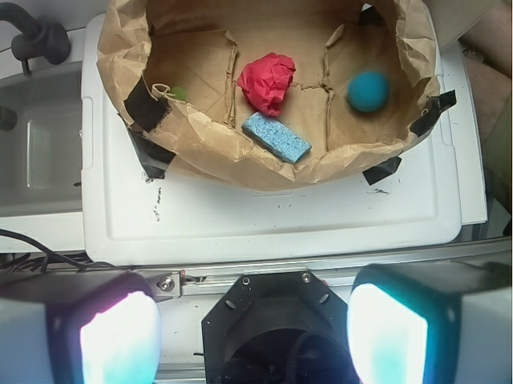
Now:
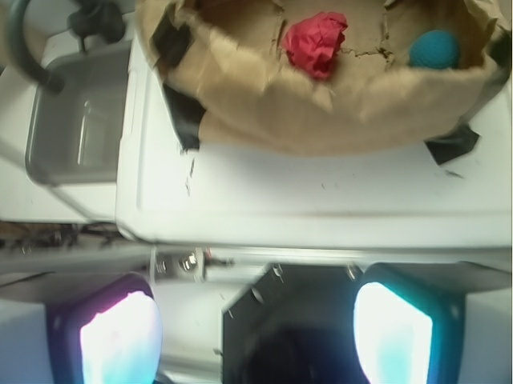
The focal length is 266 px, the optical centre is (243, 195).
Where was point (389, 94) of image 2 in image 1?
[335, 165]
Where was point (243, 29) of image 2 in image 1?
[198, 59]
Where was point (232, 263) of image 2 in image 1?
[205, 278]
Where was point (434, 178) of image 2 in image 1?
[366, 195]
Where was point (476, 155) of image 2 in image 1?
[398, 175]
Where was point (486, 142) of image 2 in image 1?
[406, 164]
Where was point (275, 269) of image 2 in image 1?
[243, 279]
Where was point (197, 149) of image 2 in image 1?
[163, 178]
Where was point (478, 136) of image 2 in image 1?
[401, 160]
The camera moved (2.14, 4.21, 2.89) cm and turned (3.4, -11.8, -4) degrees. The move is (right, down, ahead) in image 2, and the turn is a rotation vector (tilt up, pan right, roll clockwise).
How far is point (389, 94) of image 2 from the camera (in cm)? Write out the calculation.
Same point in image 1: (335, 165)
Lens distortion: too large to triangulate
Depth: about 11.7 cm
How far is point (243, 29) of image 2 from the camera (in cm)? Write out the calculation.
Same point in image 1: (198, 59)
Lens distortion: too large to triangulate
Depth: about 27.7 cm
